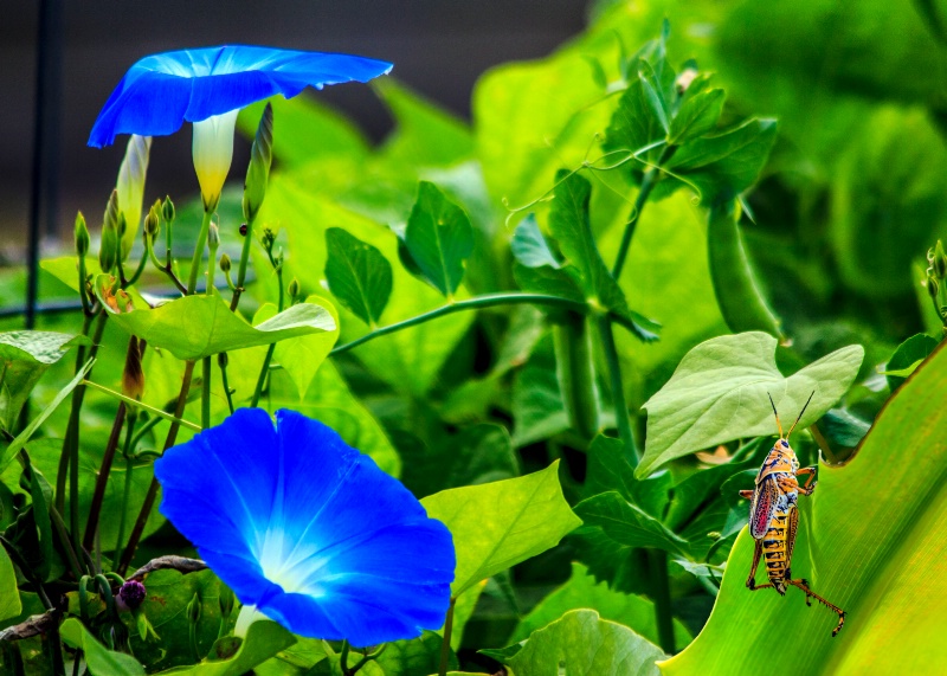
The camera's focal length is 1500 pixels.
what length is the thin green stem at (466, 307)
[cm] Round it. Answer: around 10 cm
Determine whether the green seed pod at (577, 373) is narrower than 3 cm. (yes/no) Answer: yes
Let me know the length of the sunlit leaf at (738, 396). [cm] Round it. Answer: around 7 cm
